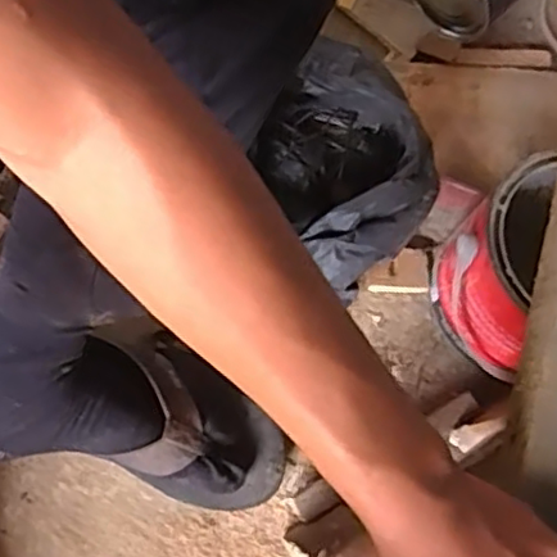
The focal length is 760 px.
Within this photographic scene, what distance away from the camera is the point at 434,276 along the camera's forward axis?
0.692 metres

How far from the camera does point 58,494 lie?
0.631 metres

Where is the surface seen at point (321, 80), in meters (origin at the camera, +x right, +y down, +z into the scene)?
(0.035, -0.161, 0.605)

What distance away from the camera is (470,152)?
73.6 centimetres

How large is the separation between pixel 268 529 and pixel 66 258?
0.989ft

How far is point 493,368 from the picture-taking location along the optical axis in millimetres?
652

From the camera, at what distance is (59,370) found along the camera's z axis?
0.528m

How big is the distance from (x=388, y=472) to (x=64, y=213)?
0.184 m

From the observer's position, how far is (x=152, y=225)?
282 millimetres

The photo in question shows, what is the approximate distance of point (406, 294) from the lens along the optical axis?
2.275ft

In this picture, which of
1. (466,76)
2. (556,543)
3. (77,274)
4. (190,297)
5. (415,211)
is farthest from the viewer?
(466,76)

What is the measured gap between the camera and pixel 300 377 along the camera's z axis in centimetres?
32.3

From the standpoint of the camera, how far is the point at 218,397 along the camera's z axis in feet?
2.004

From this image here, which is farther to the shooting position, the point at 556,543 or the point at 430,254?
the point at 430,254

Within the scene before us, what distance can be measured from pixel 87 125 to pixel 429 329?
19.30 inches

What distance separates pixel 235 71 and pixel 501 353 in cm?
34.8

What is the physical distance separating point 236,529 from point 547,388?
1.036 feet

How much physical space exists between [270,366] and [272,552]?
0.369 m

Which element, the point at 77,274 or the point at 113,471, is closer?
the point at 77,274

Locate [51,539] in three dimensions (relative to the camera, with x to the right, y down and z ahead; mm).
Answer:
(-182, 208, 623)

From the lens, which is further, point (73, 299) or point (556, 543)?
point (73, 299)

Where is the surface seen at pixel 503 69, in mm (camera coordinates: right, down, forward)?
(225, -210, 752)

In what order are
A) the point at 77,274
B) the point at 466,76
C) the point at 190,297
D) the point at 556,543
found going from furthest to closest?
the point at 466,76
the point at 77,274
the point at 556,543
the point at 190,297
